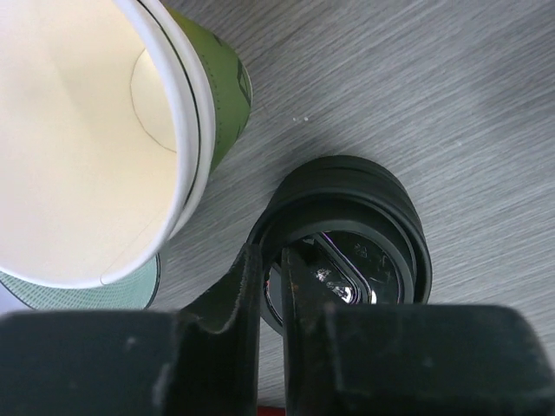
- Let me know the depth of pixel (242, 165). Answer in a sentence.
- That's 20.7 centimeters.
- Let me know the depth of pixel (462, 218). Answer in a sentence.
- That's 19.7 centimeters.
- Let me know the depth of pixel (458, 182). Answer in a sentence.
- That's 19.0 centimeters.
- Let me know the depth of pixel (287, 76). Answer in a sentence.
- That's 18.4 centimeters.
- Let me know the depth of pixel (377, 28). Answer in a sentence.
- That's 16.8 centimeters.
